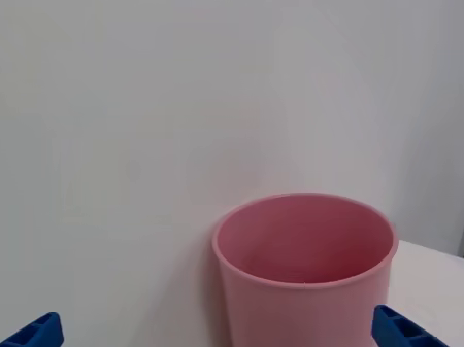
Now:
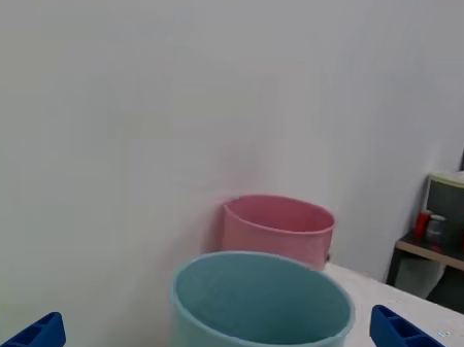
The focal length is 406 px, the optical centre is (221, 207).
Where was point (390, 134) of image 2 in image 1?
[456, 49]
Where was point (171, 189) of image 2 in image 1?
[113, 245]
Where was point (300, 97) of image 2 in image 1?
[311, 35]
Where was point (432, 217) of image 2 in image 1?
out of view
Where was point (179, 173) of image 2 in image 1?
[121, 217]
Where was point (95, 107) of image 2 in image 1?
out of view
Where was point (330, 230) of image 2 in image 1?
[384, 264]
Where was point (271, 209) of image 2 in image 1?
[292, 215]
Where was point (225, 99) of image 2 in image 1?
[174, 76]
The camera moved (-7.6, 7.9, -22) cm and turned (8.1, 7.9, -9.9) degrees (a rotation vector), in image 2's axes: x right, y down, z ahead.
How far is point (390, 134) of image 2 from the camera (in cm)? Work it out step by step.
In image 1: (456, 49)
Lens distortion: small
With the camera's turn undone = (456, 49) rotated by (-8.1, -7.9, 9.9) degrees = (396, 153)
Parallax in y = 153 - 134 = 19 px
Pixels from centre = 153 - 207 = -54 px
Depth = (focal length · move down - pixels from centre · move ahead) / parallax = (406 · 7.9 - (-54) · (-22)) / 19 = (3207.4 - 1188) / 19 = 2019.4 / 19 = 106.3 cm
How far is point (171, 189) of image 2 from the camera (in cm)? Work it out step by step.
In image 1: (113, 245)
Lens distortion: small
With the camera's turn undone = (113, 245) rotated by (-8.1, -7.9, 9.9) degrees = (37, 281)
Parallax in x = 37 - 171 = -134 px
Pixels from centre = 37 - 221 = -184 px
Depth = (focal length · move right - pixels from centre · move ahead) / parallax = (406 · (-7.6) - (-184) · (-22)) / (-134) = (-3085.6 - 4048) / (-134) = -7133.6 / (-134) = 53.2 cm
